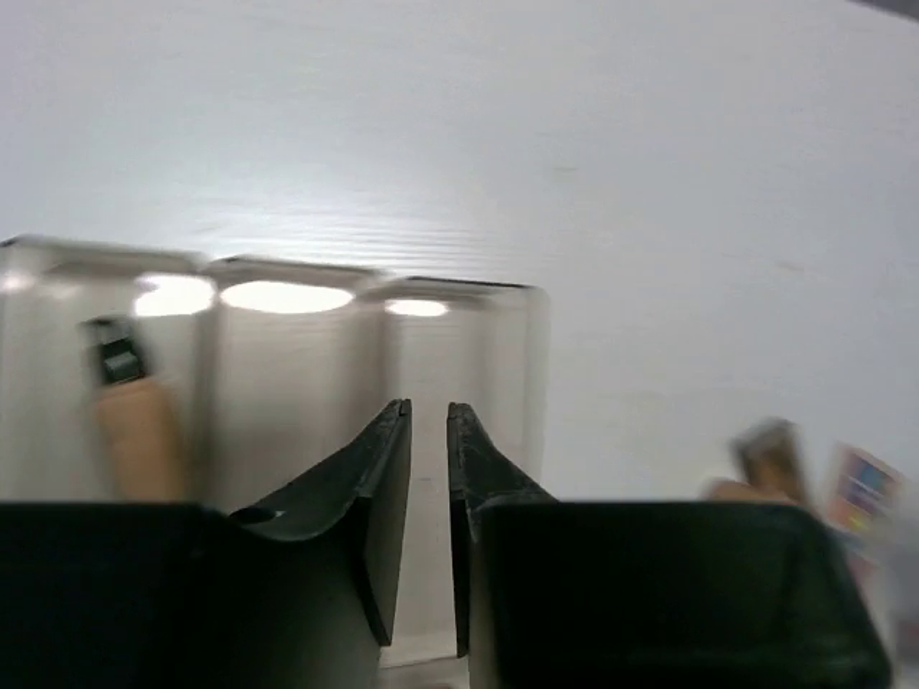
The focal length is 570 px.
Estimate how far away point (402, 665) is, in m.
0.327
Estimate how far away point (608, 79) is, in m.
0.356
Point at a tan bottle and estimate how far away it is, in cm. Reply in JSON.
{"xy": [135, 412], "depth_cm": 24.9}
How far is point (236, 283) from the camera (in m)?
0.291
